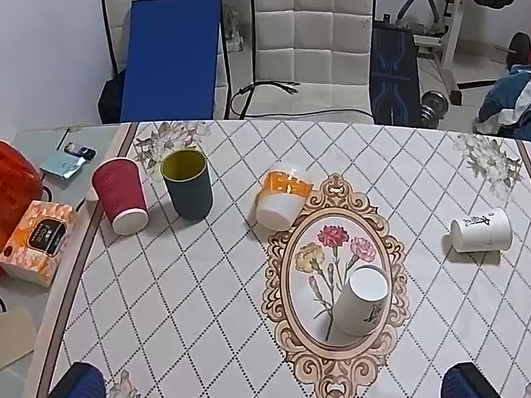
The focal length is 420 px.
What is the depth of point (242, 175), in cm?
76.1
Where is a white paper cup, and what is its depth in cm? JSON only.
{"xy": [363, 302], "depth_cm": 51.8}
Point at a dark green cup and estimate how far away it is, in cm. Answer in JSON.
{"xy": [187, 183], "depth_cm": 62.8}
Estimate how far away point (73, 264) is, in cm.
64.9
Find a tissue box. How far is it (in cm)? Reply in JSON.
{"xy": [38, 244], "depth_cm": 61.6}
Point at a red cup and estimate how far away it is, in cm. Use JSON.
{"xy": [121, 196], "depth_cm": 65.4}
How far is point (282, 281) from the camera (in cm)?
63.3
